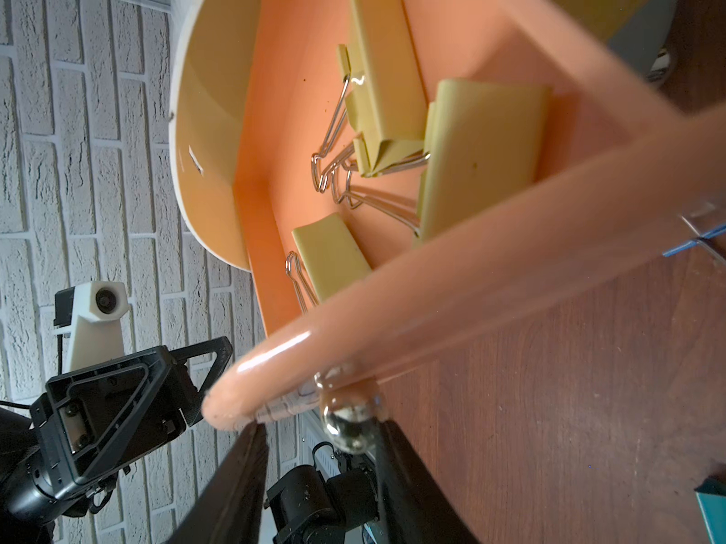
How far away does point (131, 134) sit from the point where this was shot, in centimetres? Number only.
50.6
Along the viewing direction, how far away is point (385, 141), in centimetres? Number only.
9.0
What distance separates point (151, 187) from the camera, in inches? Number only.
20.8
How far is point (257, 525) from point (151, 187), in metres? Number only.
0.631
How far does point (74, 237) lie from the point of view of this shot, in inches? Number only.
18.5
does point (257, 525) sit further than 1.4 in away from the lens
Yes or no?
yes
